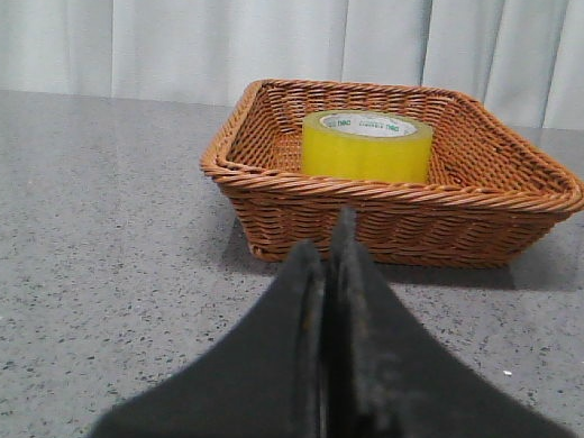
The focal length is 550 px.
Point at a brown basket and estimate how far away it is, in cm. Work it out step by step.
Location: (422, 221)
Edges: (201, 167), (582, 181)
Span in pixels = √((582 - 201)² + (181 - 167)²) = 381 px
True span ≈ 24.0 cm
Depth = focal length × true span / span in pixels = 550 × 24.0 / 381 = 34.6 cm
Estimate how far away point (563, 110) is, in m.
0.819
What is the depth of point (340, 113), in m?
0.501
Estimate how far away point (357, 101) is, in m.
0.628
